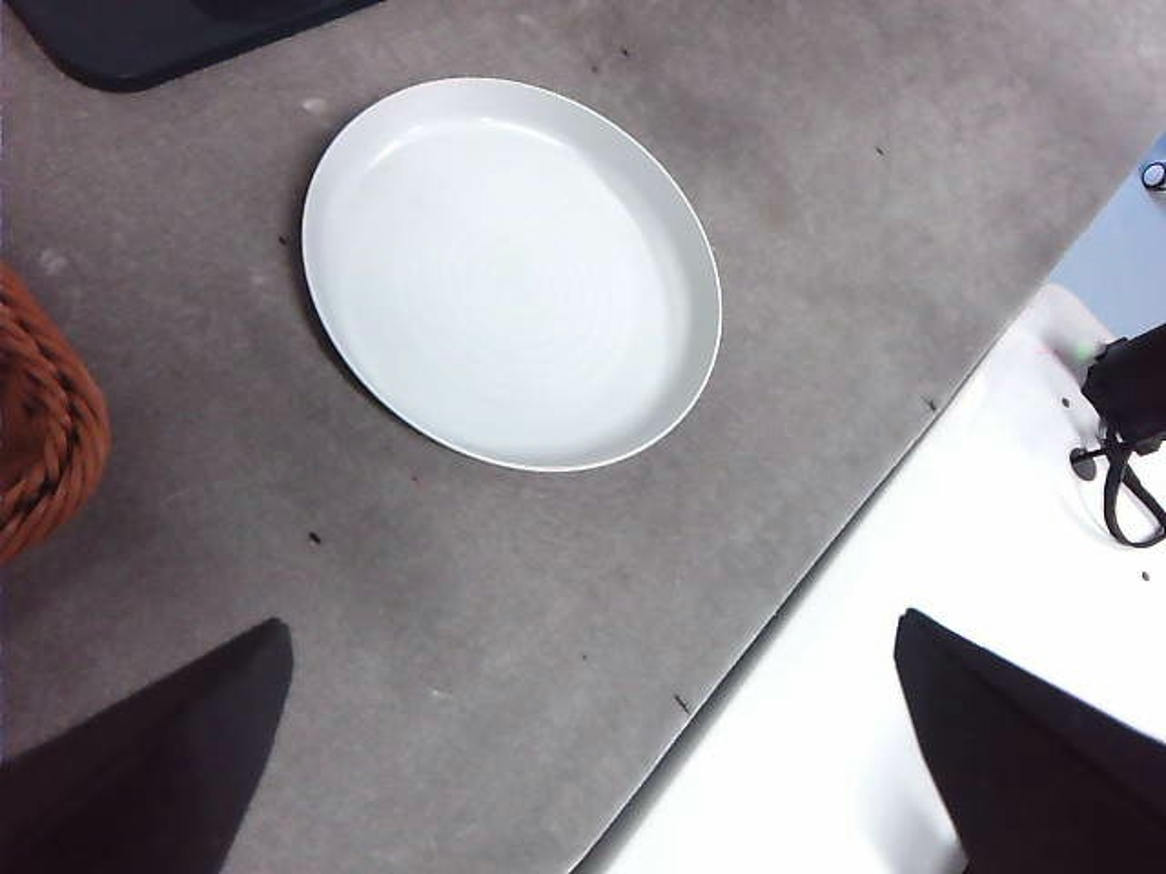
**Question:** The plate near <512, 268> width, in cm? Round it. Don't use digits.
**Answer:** nineteen centimetres

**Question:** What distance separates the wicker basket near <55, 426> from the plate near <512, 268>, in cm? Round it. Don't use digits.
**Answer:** nineteen centimetres

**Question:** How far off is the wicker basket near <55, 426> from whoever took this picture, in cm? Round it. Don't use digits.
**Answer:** twenty-three centimetres

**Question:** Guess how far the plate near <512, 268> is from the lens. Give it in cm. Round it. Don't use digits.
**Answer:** thirty-seven centimetres

